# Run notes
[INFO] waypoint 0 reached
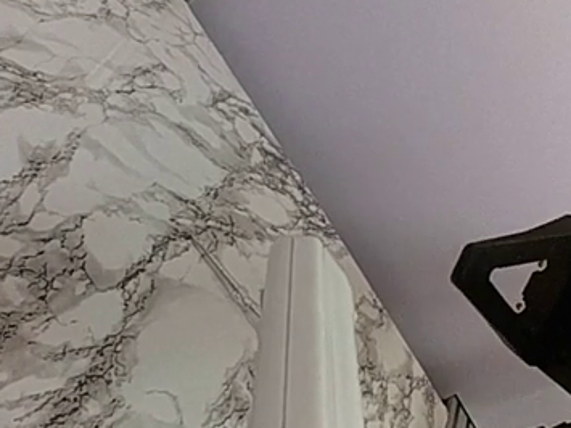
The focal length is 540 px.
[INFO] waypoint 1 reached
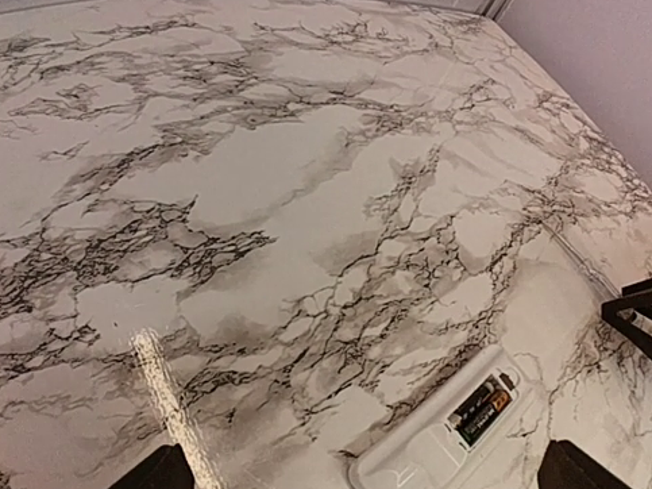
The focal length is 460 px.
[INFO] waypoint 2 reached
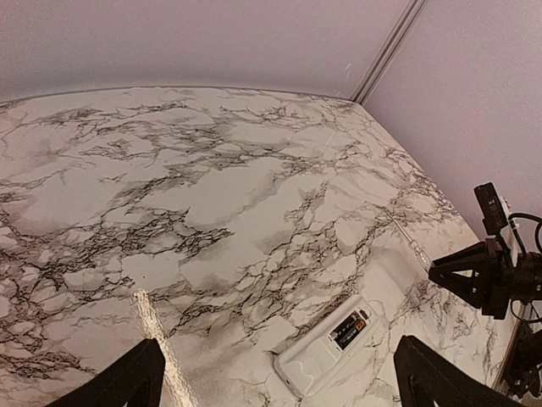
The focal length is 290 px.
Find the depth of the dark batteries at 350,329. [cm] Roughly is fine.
27 cm
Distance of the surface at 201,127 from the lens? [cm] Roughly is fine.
42 cm
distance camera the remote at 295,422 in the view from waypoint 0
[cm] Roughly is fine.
8 cm
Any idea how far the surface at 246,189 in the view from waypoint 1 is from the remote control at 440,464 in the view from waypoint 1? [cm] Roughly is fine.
21 cm
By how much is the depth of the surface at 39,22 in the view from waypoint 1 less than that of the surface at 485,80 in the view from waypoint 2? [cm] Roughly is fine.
18 cm
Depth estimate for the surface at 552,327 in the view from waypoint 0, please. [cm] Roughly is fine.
21 cm
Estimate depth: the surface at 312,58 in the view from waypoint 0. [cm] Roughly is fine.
74 cm
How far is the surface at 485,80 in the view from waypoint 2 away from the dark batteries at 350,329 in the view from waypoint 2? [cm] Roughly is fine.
65 cm
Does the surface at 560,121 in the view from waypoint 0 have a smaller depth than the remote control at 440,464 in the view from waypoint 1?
No
